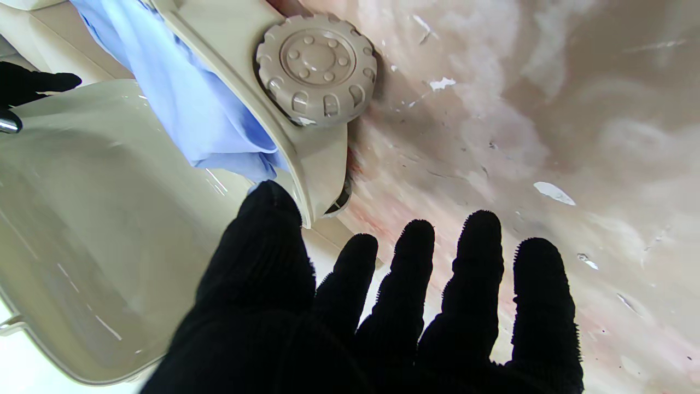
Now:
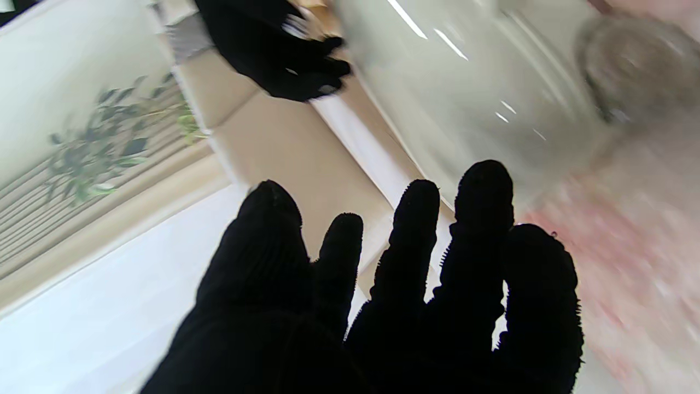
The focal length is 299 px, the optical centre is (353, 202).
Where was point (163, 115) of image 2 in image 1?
out of view
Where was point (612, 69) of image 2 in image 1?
[285, 71]
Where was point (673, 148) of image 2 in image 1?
[398, 139]
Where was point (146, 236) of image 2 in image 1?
out of view
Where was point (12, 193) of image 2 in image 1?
out of view
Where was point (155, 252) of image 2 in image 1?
out of view
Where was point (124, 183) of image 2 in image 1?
out of view
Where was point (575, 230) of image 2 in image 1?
[381, 222]
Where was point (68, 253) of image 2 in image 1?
out of view
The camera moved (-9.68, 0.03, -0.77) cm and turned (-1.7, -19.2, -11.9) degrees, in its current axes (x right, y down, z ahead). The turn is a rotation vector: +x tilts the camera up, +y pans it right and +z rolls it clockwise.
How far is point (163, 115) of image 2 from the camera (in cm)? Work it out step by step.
In image 1: out of view, so can't triangulate
Depth by eye ≈ 64.6 cm
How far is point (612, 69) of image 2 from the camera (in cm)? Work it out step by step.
In image 1: (285, 71)
Lens distortion: small
With the camera's turn undone = (285, 71) rotated by (1.7, 19.2, 11.9) degrees = (415, 60)
Disparity in x = 415 − 612 = -197 px
Pixels from centre = 415 − 353 = 62 px
Depth = (focal length × move right − pixels from centre × move ahead) / disparity = (299 × (-9.68) − 62 × (-0.77)) / (-197) = (-2894.32 − (-47.74)) / (-197) = -2846.58 / (-197) = 14.4 cm
